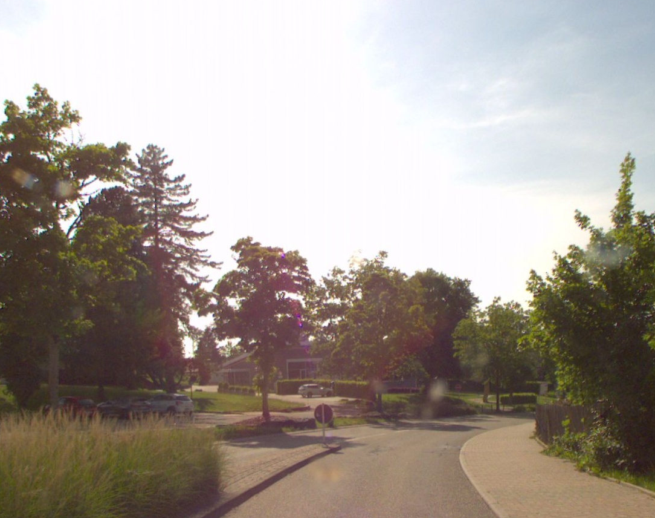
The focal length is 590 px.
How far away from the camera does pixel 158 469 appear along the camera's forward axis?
19.3 ft

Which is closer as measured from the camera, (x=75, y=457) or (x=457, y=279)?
(x=75, y=457)

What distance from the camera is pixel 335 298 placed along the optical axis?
2406 inches

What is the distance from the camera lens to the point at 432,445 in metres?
18.9

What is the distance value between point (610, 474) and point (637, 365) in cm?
184

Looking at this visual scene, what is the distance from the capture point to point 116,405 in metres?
36.4

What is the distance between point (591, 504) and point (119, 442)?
603 cm

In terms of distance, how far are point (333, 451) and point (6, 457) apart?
13345 mm

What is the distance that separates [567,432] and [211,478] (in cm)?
909

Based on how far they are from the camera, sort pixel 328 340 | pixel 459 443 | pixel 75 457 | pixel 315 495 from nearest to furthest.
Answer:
1. pixel 75 457
2. pixel 315 495
3. pixel 459 443
4. pixel 328 340

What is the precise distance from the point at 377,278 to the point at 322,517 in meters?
36.2

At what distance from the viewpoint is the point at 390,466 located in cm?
1243

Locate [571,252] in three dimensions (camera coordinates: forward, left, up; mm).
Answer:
(11399, -4579, 79)

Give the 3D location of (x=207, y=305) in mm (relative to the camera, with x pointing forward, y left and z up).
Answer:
(29051, 5925, -2298)

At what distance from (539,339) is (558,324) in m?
2.11

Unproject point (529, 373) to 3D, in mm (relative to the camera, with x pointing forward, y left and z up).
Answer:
(75477, -26252, -14659)

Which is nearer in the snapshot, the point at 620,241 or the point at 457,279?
the point at 620,241

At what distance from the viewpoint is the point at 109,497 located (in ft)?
15.6

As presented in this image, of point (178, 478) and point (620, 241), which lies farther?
point (620, 241)

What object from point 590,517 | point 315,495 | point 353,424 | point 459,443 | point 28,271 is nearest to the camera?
point 590,517

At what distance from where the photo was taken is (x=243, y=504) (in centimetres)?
787

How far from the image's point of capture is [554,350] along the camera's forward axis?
1131 cm

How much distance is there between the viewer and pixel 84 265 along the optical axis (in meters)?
15.2
